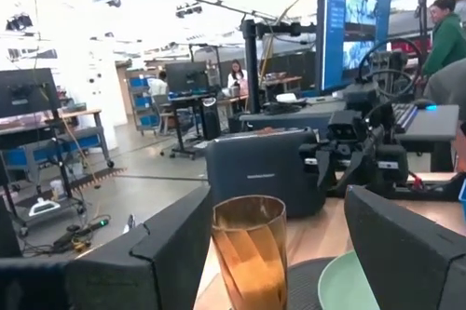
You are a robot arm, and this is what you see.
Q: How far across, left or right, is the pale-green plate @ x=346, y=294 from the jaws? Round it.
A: 4 inches right
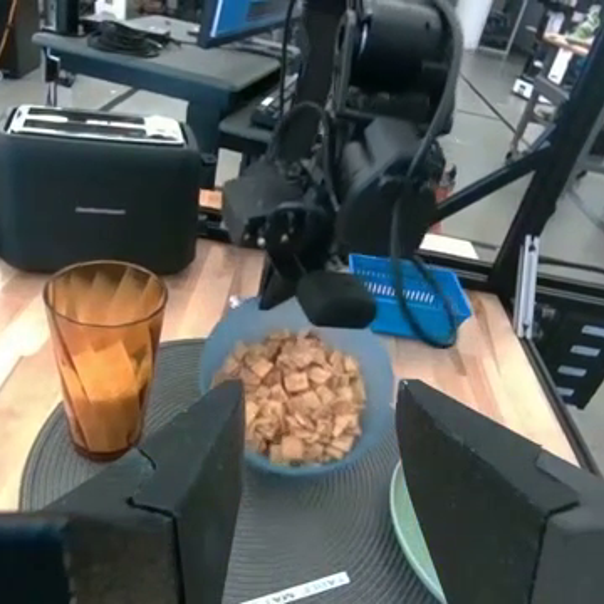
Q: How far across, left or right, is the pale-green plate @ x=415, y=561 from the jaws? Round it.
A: 4 inches right
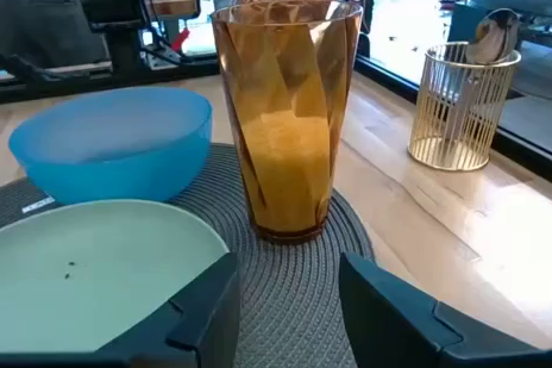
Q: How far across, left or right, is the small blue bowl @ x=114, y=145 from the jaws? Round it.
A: 7 inches left
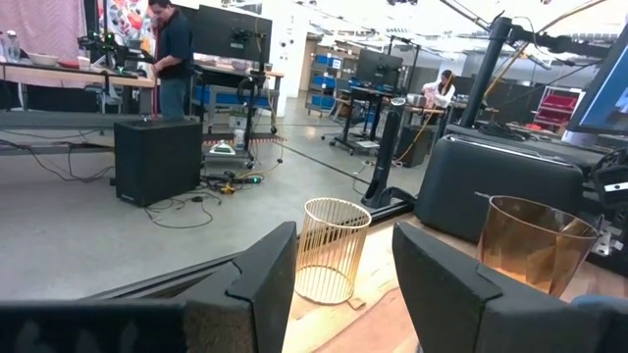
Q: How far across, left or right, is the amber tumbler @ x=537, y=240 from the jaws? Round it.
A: 7 inches right
